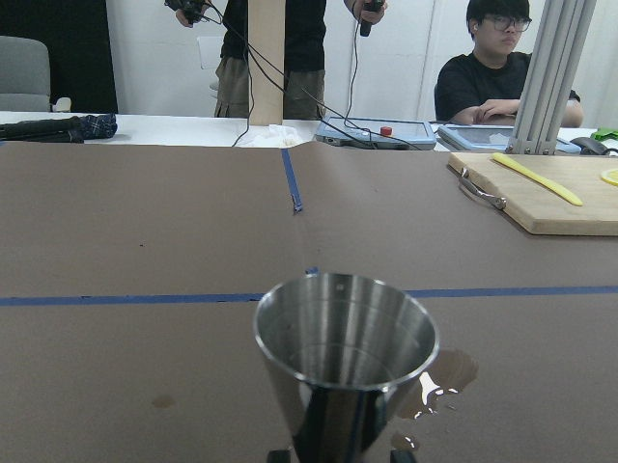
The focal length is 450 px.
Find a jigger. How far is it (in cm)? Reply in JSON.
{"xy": [343, 348], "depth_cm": 14.9}
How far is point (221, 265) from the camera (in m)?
0.370
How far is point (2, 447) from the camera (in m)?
0.210
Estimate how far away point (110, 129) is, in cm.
105.0
